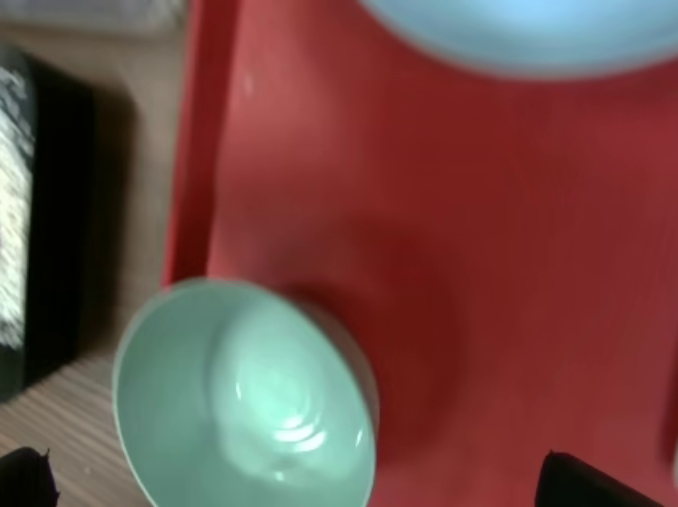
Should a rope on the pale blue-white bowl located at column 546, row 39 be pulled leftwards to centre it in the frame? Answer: Yes
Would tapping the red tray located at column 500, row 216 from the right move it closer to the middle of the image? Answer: Yes
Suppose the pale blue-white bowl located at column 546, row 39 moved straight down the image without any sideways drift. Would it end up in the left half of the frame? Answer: No
